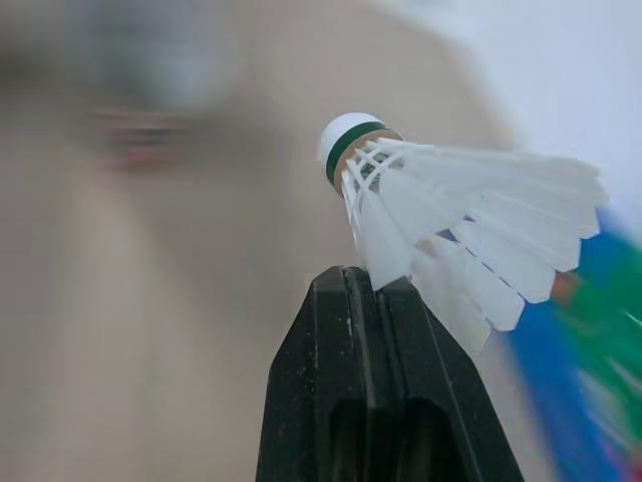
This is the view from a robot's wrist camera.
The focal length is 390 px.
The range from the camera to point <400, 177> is 10.4 cm.
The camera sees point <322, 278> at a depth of 7.6 cm.
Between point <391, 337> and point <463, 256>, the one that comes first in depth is point <391, 337>.
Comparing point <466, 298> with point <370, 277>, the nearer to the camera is point <370, 277>.
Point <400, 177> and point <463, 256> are 3.2 cm apart.
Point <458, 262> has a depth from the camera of 11.5 cm.
